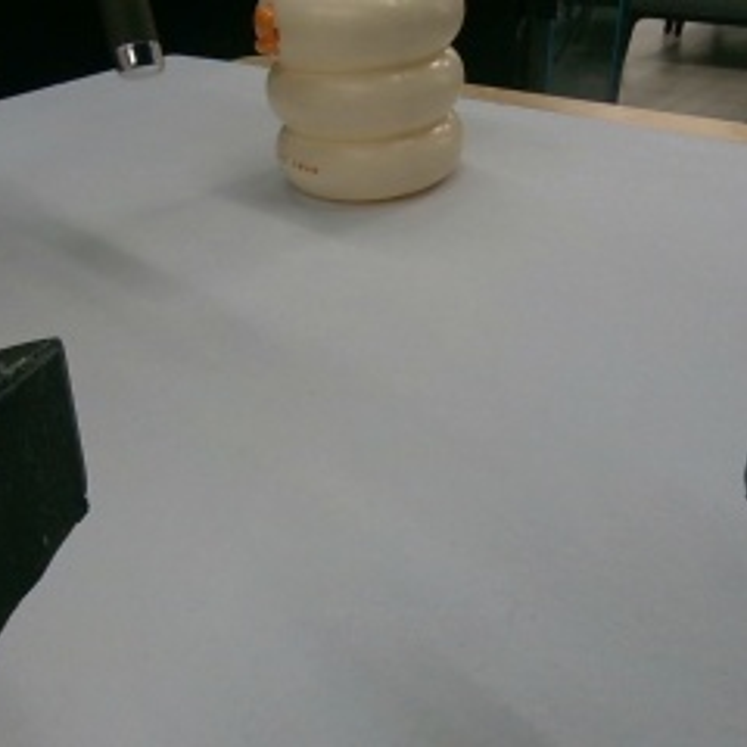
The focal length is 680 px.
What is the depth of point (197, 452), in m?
0.211
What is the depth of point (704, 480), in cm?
18.4
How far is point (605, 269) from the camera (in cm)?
28.0
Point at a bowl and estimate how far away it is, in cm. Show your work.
Position in the image: (371, 94)
Edge pixels: (269, 101), (455, 101)
Span in the image = 455 − 269 = 186 px
Actual span ≈ 9.4 cm
Depth = focal length × actual span ÷ span in the image = 680 × 9.4 ÷ 186 = 34.4 cm
